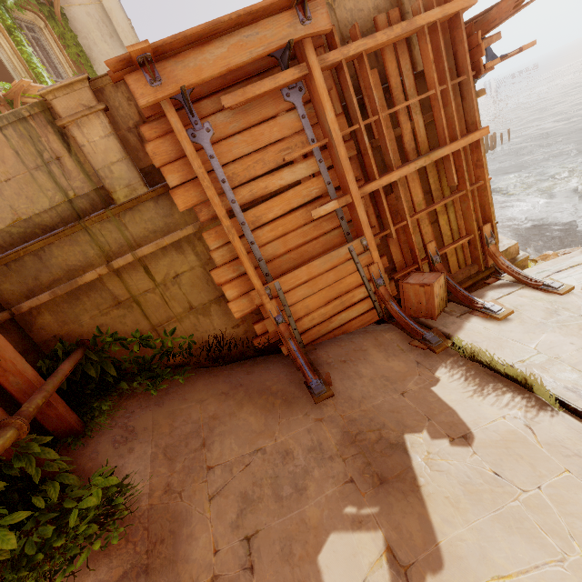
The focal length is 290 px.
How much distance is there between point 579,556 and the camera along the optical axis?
78.0 inches

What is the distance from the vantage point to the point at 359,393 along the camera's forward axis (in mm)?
3816

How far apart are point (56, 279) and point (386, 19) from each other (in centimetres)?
622

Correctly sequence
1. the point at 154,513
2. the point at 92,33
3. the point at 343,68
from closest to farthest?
the point at 154,513 < the point at 343,68 < the point at 92,33

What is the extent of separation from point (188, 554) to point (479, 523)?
8.29ft

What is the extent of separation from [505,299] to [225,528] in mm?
5332

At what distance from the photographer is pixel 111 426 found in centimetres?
395

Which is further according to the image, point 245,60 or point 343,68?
point 343,68

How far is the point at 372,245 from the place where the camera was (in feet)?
16.1

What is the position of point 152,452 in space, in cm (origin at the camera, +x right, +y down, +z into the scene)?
(-172, 201, 362)

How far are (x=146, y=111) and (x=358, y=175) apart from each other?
3.25 m

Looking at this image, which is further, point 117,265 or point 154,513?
point 117,265

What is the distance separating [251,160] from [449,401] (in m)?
4.14

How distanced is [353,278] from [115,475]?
424 cm

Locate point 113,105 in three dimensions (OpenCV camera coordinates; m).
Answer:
(-2.40, -2.51, 3.92)

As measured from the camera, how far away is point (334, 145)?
434 centimetres

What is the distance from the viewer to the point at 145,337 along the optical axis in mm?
4727

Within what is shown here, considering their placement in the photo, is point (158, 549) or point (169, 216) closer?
point (158, 549)

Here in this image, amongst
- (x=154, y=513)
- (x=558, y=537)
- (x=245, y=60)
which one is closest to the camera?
(x=558, y=537)

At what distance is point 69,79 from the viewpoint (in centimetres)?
363

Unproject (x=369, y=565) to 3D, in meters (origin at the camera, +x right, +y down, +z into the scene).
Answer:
(0.61, 2.14, 2.27)

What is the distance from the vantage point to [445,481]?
2562 mm

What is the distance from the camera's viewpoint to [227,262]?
4.66 m
